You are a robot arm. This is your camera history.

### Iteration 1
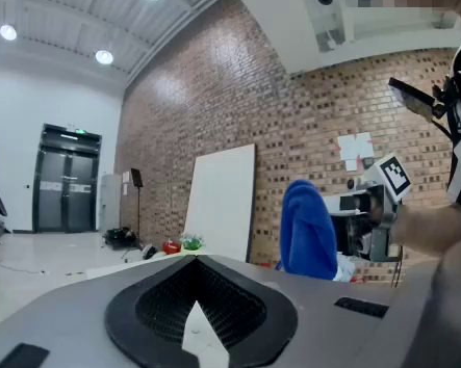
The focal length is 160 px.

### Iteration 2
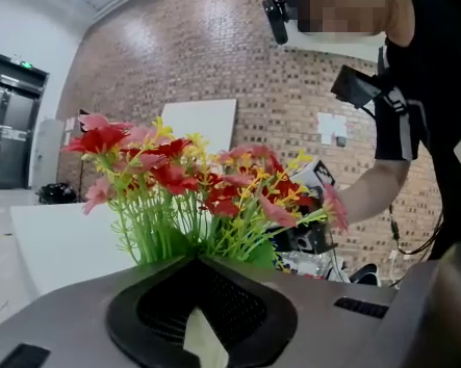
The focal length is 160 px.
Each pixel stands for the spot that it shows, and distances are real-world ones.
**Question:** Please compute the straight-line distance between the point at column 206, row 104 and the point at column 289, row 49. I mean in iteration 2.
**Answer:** about 1.21 meters

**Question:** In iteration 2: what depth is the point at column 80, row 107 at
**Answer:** about 2.19 meters

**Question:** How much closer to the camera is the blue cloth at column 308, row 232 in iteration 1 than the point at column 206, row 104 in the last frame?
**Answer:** 1.39 meters

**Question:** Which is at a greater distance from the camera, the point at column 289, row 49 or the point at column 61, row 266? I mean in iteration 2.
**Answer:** the point at column 289, row 49

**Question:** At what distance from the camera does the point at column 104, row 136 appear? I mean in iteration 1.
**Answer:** about 4.18 meters

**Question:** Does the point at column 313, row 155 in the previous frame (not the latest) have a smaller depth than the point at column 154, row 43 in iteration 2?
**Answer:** yes

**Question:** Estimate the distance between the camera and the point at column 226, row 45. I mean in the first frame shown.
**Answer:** about 2.15 meters

